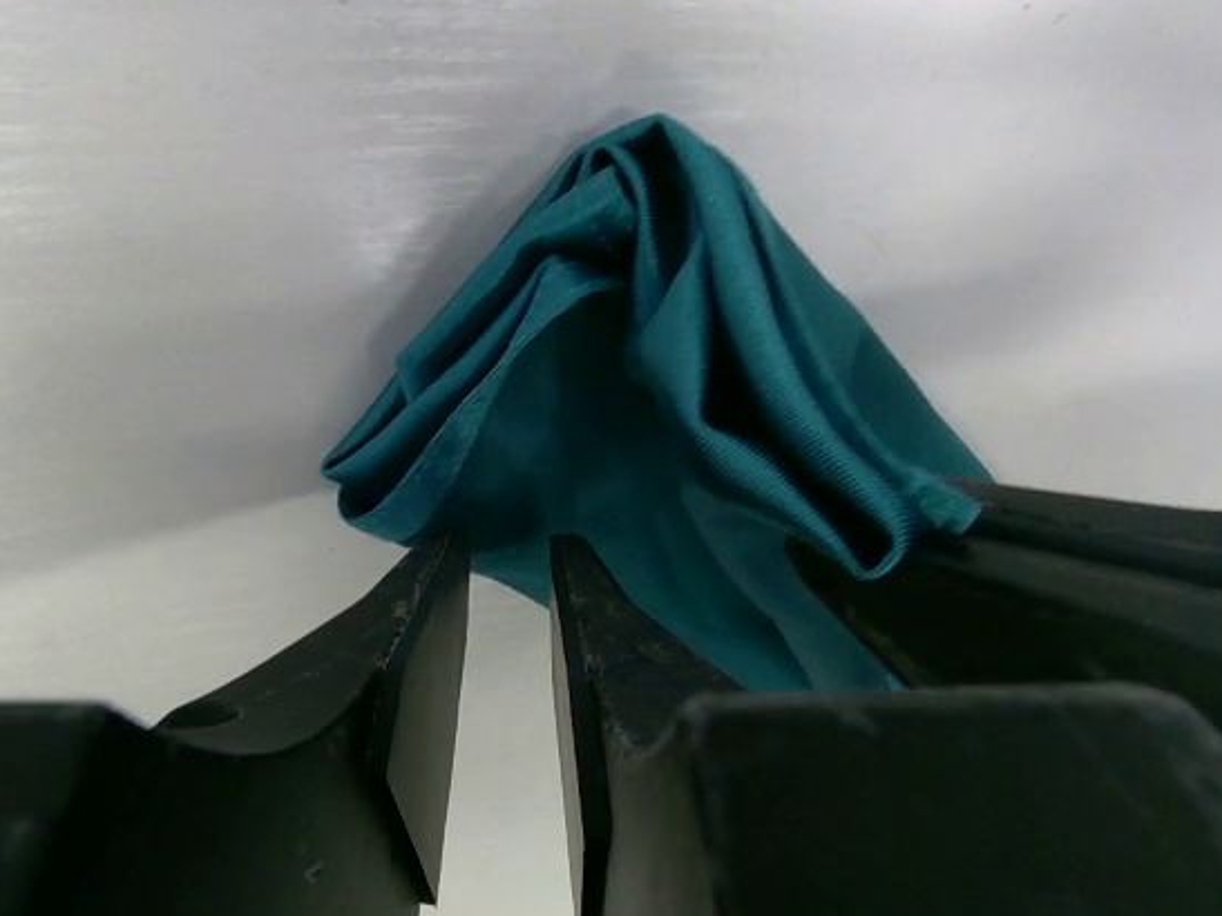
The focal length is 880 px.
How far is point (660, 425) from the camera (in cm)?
15.7
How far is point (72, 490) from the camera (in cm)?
14.4
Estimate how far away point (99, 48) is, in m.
0.117
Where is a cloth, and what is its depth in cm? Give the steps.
Pixel: (660, 311)
Endpoints: (464, 286), (875, 576)
Span in the image = √((875 − 464)² + (576 − 286)²) = 503 px
Real span ≈ 7.8 cm
Depth = focal length × real span / span in the image = 880 × 7.8 / 503 = 13.6 cm
